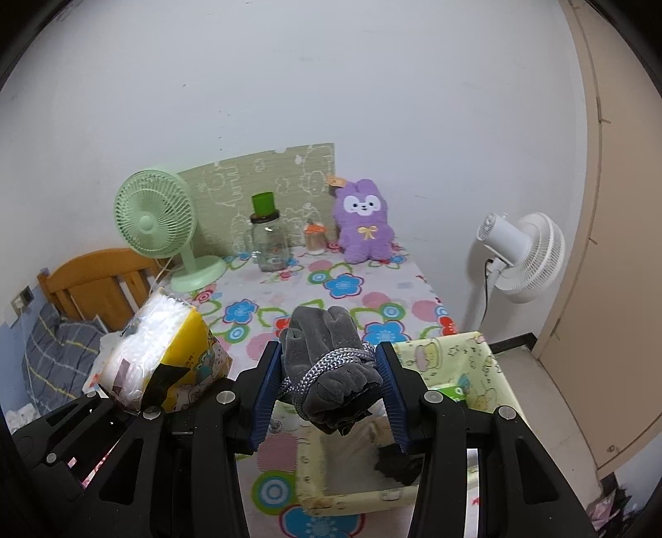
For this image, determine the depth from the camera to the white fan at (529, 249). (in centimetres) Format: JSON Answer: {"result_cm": 54.6}
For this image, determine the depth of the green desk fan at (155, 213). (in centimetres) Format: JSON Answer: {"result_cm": 42.4}
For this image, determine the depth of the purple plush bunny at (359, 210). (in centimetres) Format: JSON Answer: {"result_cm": 58.7}
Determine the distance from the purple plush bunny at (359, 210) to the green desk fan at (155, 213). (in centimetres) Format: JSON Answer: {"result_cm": 46.3}
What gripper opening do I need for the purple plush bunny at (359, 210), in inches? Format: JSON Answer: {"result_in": 4.7}
